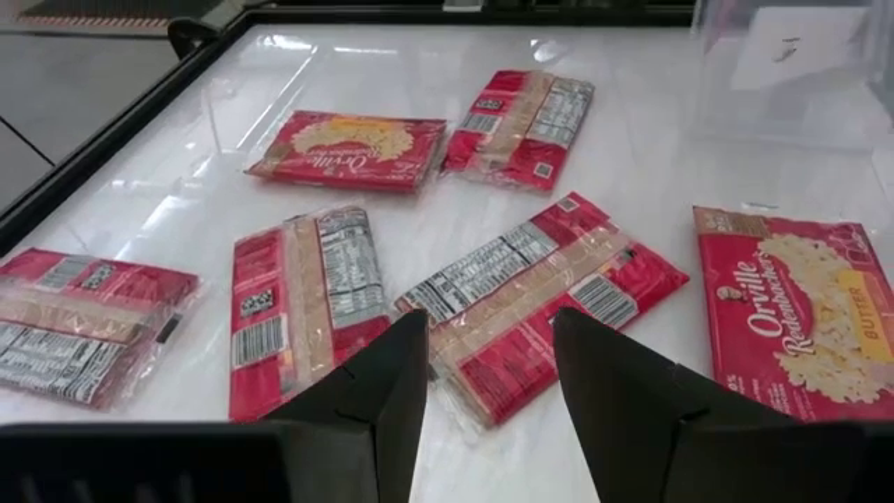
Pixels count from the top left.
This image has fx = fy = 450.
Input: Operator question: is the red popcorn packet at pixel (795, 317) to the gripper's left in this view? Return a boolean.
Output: False
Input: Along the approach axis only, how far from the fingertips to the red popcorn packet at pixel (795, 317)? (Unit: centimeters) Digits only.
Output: 13.2
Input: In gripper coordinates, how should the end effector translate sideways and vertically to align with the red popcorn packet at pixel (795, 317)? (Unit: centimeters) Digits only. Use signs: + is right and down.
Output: [18.6, 6.5]
